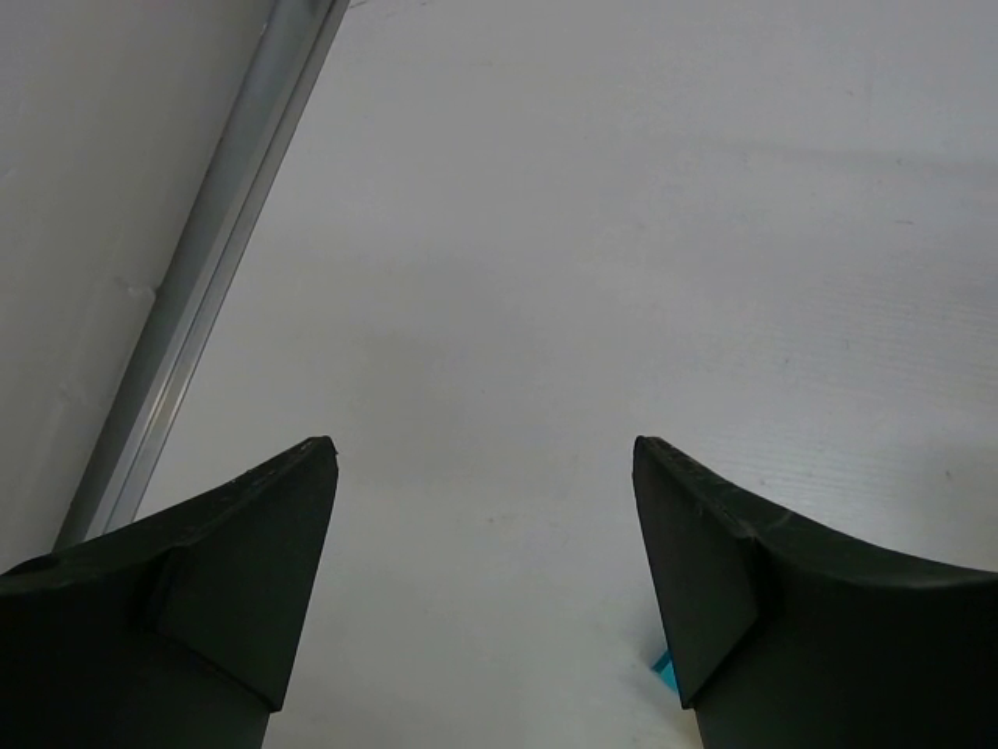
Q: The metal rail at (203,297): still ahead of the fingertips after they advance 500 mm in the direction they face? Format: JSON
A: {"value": false}
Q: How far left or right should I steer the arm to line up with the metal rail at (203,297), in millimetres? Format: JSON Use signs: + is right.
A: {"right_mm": -200}
